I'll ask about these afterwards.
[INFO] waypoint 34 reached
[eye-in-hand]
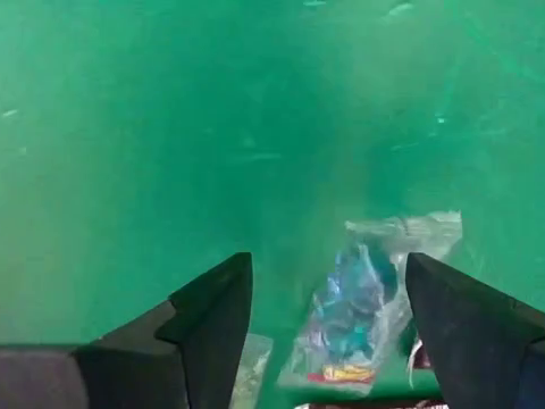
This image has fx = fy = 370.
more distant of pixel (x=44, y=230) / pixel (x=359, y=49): pixel (x=44, y=230)
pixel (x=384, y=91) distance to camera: 4 inches
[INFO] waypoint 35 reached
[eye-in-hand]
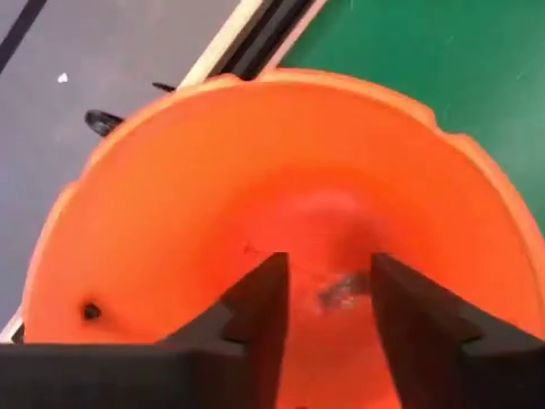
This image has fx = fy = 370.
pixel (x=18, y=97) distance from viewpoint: 59 inches
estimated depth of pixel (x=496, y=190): 4 inches
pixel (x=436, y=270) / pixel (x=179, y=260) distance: 4 inches
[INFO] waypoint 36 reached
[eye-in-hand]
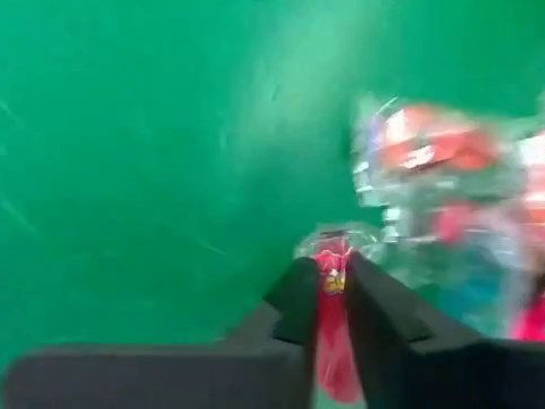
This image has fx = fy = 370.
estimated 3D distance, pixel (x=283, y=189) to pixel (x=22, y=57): 3 inches
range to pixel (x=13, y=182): 4 inches
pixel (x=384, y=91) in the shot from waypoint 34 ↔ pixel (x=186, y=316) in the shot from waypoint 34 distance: 3 inches
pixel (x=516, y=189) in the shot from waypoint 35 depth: 8 inches
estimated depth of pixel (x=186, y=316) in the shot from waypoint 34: 3 inches
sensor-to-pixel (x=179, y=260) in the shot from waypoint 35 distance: 7 inches
